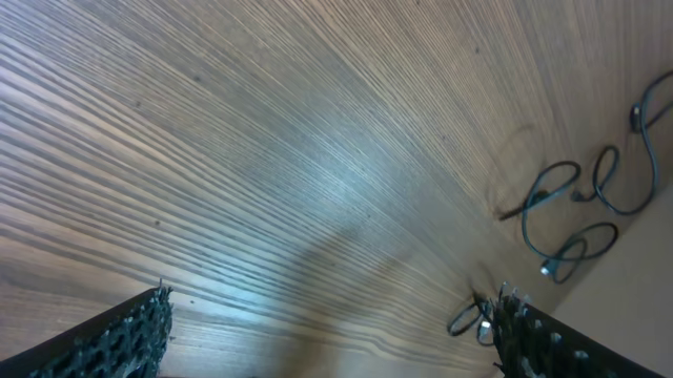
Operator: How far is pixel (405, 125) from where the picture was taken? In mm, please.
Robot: The depth is 328 millimeters.
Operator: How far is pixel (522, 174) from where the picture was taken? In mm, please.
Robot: The depth is 468 millimeters.
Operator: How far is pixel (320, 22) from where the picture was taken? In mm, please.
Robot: The depth is 245 millimeters.
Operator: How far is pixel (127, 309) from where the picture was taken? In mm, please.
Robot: The depth is 78 millimeters.
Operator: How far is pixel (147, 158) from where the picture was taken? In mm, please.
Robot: The depth is 234 millimeters.
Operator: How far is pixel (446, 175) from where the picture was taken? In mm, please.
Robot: The depth is 393 millimeters.
